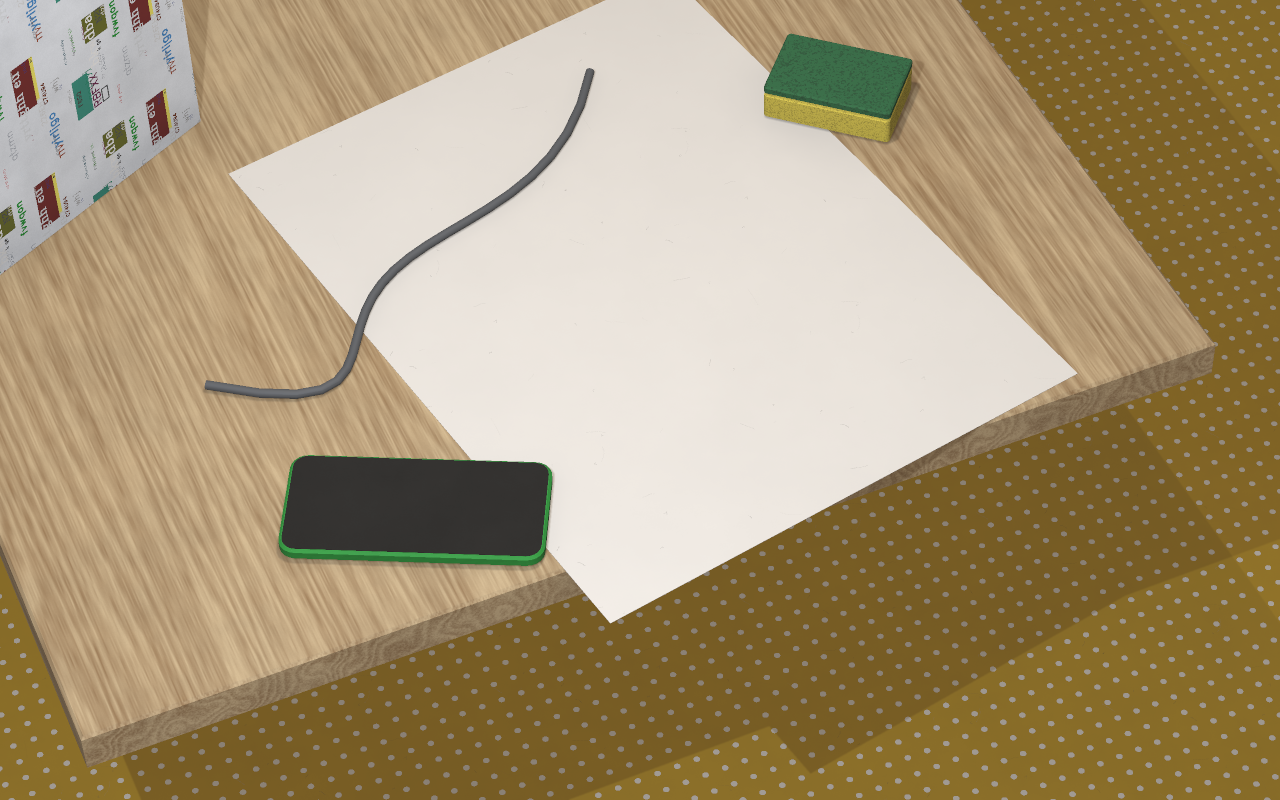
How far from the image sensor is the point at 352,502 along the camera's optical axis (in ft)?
7.05

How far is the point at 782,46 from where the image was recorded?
2.38 meters

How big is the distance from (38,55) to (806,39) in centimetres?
50.9

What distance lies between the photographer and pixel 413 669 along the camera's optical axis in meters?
2.92

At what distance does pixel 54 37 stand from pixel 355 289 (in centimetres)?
24.4

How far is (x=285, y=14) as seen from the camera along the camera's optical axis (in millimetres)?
2454

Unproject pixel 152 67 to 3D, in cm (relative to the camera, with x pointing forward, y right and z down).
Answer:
(231.4, -31.3, -21.3)

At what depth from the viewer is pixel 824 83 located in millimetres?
2356

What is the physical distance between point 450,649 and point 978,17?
889 mm

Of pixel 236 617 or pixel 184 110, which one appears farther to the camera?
pixel 184 110

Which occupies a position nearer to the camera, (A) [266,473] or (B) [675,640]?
(A) [266,473]

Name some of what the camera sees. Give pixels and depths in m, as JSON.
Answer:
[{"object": "phone", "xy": [416, 510], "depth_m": 2.144}]

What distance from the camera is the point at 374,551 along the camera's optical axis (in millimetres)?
2124

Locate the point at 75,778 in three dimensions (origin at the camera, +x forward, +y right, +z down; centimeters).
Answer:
(285.2, -44.7, 29.9)

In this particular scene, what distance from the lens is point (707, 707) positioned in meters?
2.89

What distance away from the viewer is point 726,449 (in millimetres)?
2182

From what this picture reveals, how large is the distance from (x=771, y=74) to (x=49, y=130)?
18.49 inches

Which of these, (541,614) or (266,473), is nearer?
(266,473)
